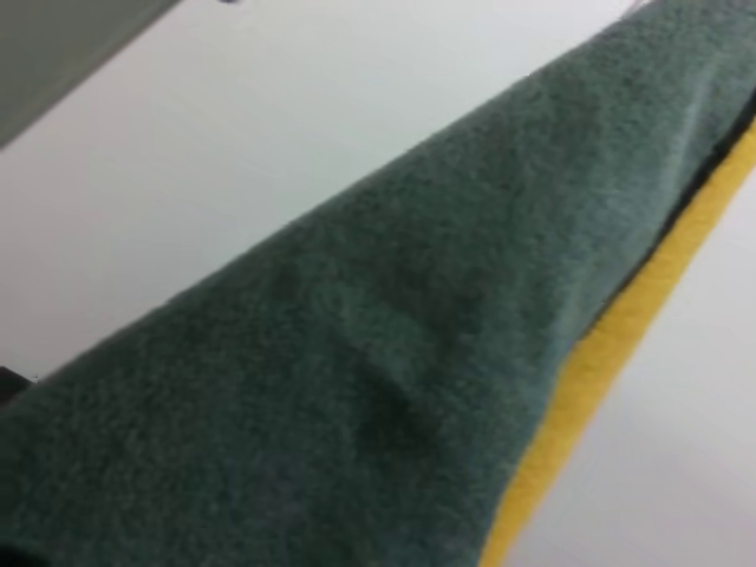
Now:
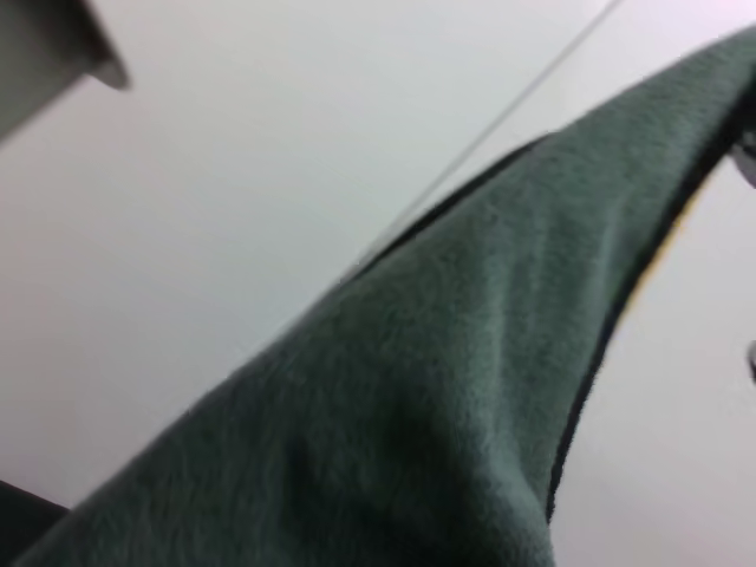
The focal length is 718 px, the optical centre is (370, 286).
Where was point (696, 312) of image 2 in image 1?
out of view
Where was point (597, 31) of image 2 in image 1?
out of view
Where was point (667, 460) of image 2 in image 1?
[728, 418]
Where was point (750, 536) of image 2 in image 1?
out of view
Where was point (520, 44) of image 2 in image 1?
out of view
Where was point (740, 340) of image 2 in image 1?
out of view
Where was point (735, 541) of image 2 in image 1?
out of view
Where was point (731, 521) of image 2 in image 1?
out of view
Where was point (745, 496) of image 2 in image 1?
out of view
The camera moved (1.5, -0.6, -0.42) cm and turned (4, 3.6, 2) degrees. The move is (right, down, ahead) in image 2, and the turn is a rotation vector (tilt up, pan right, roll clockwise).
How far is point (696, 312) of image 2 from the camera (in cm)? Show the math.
In image 1: out of view, so can't triangulate
Estimated depth ~ 88.4 cm
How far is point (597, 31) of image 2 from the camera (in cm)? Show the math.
In image 1: out of view, so can't triangulate
Estimated depth ~ 66.3 cm
